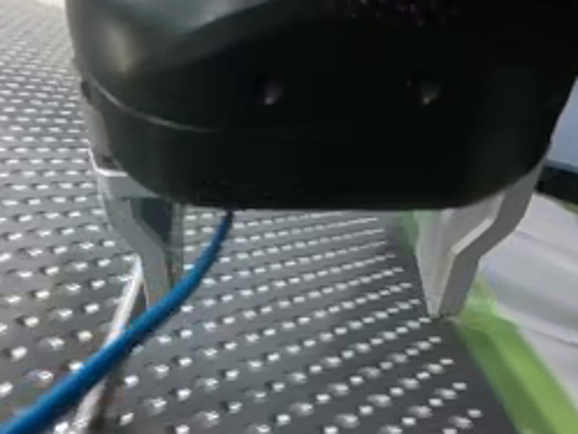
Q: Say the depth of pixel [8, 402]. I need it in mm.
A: 216 millimetres
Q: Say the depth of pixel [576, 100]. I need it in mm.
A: 1192 millimetres
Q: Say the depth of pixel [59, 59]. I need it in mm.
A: 590 millimetres
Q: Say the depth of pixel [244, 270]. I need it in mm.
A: 365 millimetres
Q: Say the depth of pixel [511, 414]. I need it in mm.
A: 338 millimetres
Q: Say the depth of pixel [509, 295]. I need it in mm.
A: 503 millimetres
